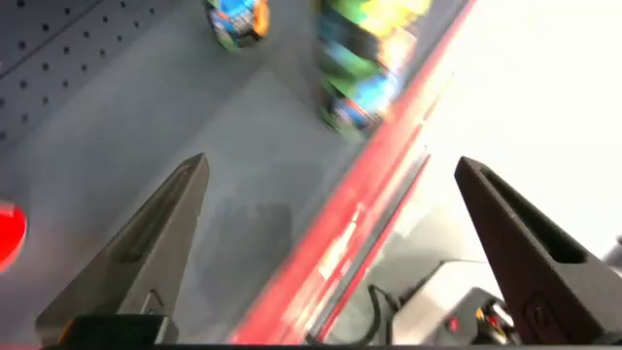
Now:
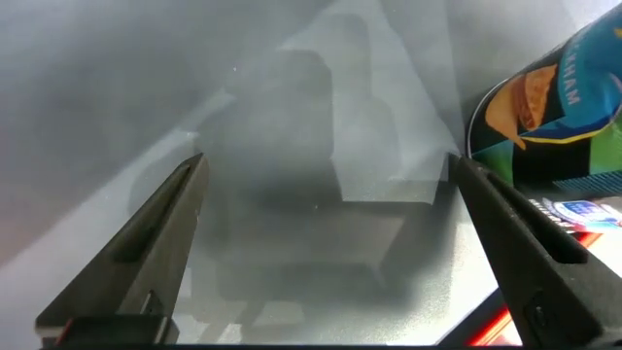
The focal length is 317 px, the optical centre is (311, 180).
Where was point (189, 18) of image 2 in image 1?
[200, 99]
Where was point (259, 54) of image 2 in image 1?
[232, 105]
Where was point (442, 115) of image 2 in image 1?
[311, 108]
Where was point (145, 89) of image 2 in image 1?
[186, 129]
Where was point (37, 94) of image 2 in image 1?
[139, 142]
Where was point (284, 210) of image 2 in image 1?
[254, 157]
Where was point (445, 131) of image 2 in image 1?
[314, 113]
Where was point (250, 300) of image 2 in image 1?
[246, 193]
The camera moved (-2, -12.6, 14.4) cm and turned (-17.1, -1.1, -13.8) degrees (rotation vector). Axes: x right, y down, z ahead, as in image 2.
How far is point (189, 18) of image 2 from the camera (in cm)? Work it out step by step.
Match in image 1: (200, 99)
Lens distortion: small
Without the rotation = (200, 99) rotated by (17.1, 1.1, 13.8) degrees = (229, -41)
Disparity in y = -41 - 18 = -59 px
Pixels from centre = -41 - 180 = -221 px
Depth = (focal length * move down - pixels from centre * move ahead) / disparity = (317 * (-12.6) - (-221) * 14.4) / (-59) = (-3994.2 - (-3182.4)) / (-59) = -811.8 / (-59) = 13.8 cm
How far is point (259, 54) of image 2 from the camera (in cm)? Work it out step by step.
Match in image 1: (232, 105)
Lens distortion: small
Without the rotation = (232, 105) rotated by (17.1, 1.1, 13.8) degrees = (263, -24)
Disparity in y = -24 - 54 = -78 px
Pixels from centre = -24 - 180 = -204 px
Depth = (focal length * move down - pixels from centre * move ahead) / disparity = (317 * (-12.6) - (-204) * 14.4) / (-78) = (-3994.2 - (-2937.6)) / (-78) = -1056.6 / (-78) = 13.5 cm
